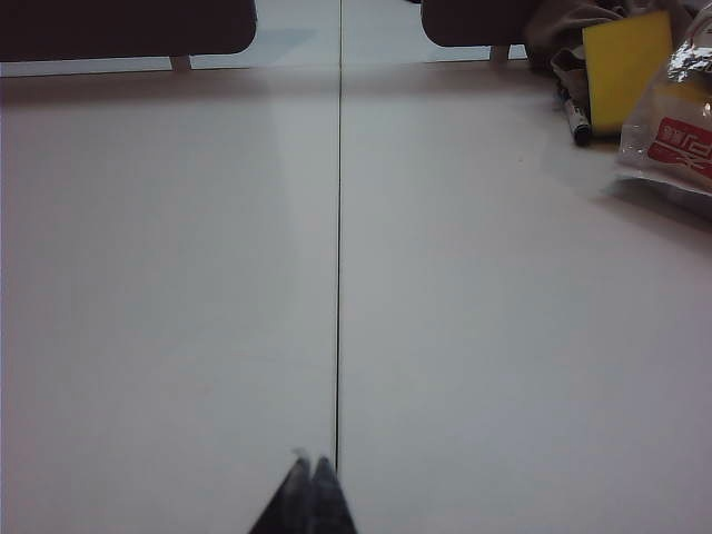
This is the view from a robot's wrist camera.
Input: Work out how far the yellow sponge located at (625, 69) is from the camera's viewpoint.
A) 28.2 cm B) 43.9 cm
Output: B
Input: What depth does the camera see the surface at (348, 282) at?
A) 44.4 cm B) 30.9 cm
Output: B
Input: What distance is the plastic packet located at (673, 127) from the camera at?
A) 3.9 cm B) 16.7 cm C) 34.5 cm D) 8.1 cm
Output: C
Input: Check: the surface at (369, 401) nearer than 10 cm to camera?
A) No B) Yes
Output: A
